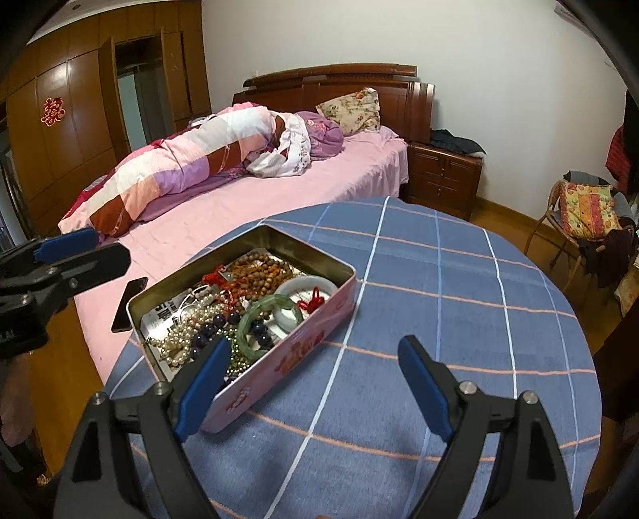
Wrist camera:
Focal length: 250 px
Between the spot at pixel (313, 430) and the spot at pixel (166, 154), which is further from where the shot was taken? Tell me briefly.
Answer: the spot at pixel (166, 154)
Of the two, the spot at pixel (335, 171) and the spot at pixel (221, 446), which one is farther back? Answer in a sentence.
Answer: The spot at pixel (335, 171) is more distant.
What's farther from the viewpoint: the spot at pixel (438, 233) or the spot at pixel (490, 278)? Answer in a sentence.
Answer: The spot at pixel (438, 233) is more distant.
Please give distance of the spot at pixel (335, 171) from the spot at pixel (221, 446). Measure in cm. Tell me briefly.
Answer: Approximately 105.0 cm.
Work out how far the spot at pixel (313, 430) is from the spot at pixel (166, 154). Measure in cm. Answer in a sentence.
Answer: It's about 105.0 cm.
